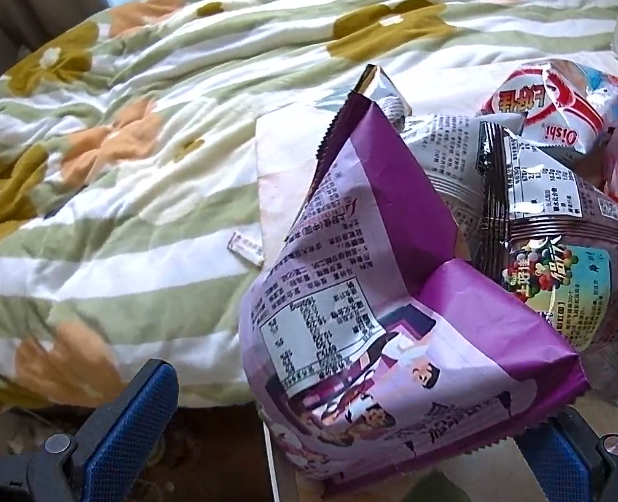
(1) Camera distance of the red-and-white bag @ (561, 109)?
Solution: about 17.6 centimetres
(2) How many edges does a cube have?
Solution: A cube has twelve edges.
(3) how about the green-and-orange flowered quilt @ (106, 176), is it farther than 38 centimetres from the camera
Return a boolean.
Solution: true
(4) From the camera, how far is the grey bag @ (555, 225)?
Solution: about 13.3 centimetres
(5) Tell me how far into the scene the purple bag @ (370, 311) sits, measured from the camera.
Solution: about 11.7 centimetres
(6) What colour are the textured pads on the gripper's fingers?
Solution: Blue
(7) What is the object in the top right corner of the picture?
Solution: An Oishi snack bag
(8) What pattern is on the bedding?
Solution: It has green and white stripes with large orange and mustard flowers.
